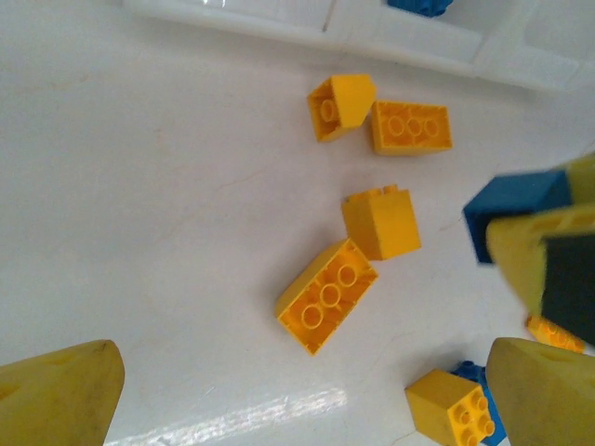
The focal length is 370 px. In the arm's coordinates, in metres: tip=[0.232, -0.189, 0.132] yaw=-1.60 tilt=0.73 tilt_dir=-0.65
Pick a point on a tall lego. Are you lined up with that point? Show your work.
Tall lego: pixel (378, 216)
Where the gripper would land if it went straight down: (203, 312)
Offset right in the picture ~ 0.094 m
Offset up in the picture ~ 0.054 m
Picture right, in the arm's axes = (cos(yaw), sin(yaw)) = (cos(-1.60), sin(-1.60)) = (-0.029, -1.000)
Picture up, in the arm's axes = (-sin(yaw), cos(yaw)) = (1.000, -0.029)
Move = offset right * picture right + offset up * picture up = 0.094 * (-0.029, -1.000) + 0.054 * (1.000, -0.029) = (0.051, -0.096) m
Target = tip + move = (0.232, -0.189) + (0.051, -0.096) = (0.283, -0.285) m
Distance to move = sqrt(0.051**2 + (-0.096)**2) = 0.109 m
Lined up (within 0.02 m)? 0.109 >= 0.02, so no
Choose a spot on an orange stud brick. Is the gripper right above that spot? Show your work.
Orange stud brick: pixel (405, 129)
Where the gripper would land if it went straight down: (203, 312)
Offset right in the picture ~ 0.128 m
Offset up in the picture ~ 0.116 m
Picture right, in the arm's axes = (cos(yaw), sin(yaw)) = (cos(-1.60), sin(-1.60)) = (-0.029, -1.000)
Picture up, in the arm's axes = (-sin(yaw), cos(yaw)) = (1.000, -0.029)
Move = offset right * picture right + offset up * picture up = 0.128 * (-0.029, -1.000) + 0.116 * (1.000, -0.029) = (0.112, -0.131) m
Target = tip + move = (0.232, -0.189) + (0.112, -0.131) = (0.344, -0.320) m
Distance to move = sqrt(0.112**2 + (-0.131)**2) = 0.172 m
Lined up (within 0.02 m)? 0.172 >= 0.02, so no
